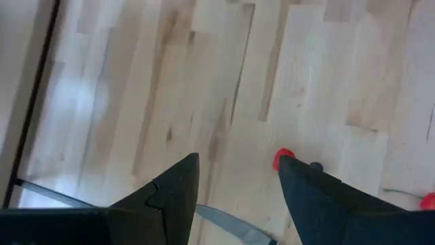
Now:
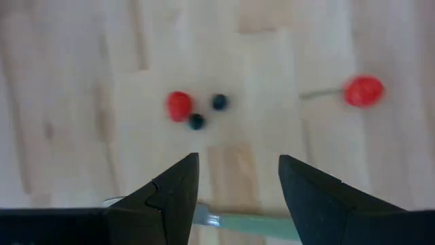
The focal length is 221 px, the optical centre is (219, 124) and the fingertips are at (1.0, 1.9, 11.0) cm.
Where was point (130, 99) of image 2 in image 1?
[243, 138]
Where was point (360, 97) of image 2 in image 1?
out of view
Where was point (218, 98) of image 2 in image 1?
[316, 166]
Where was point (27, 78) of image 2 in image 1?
[168, 94]
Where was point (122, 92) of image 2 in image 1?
[239, 131]
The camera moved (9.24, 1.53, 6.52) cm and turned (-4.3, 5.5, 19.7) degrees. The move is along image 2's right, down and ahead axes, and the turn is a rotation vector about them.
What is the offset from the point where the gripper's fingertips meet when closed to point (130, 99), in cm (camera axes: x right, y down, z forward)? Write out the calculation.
Match in image 1: (243, 138)
Lens distortion: small
Without the rotation = (243, 138) rotated by (4.3, -5.5, -19.7) degrees = (223, 116)
Disparity in x = 223 - 130 = 93 px
Pixels from centre = 223 - 219 = 4 px
Depth = (focal length * move right - pixels from centre * move ahead) / disparity = (221 * 9.24 - 4 * 6.52) / 93 = (2042.04 - 26.08) / 93 = 2015.96 / 93 = 21.7 cm
Right of the camera = (x - centre x) * depth / focal length = (130 - 219) * 21.7 / 221 = -8.7 cm
Down from the camera = (y - centre y) * depth / focal length = (99 - 124) * 21.7 / 221 = -2.5 cm
Offset = (right, down, depth) - fingertips = (-8.7, -2.5, 21.7) - (1.0, 1.9, 11.0) = (-9.7, -4.4, 10.7) cm
Is that point where the fingertips would close? no
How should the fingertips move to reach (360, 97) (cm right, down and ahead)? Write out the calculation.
Match in image 1: out of view, so can't triangulate
Depth by eye: about 15.9 cm
Right of the camera: about 10.3 cm
Down from the camera: about -2.0 cm
Offset = (right, down, depth) - fingertips = (10.3, -2.0, 15.9) - (1.0, 1.9, 11.0) = (9.3, -3.9, 4.9) cm
Is that point where the fingertips would close? no
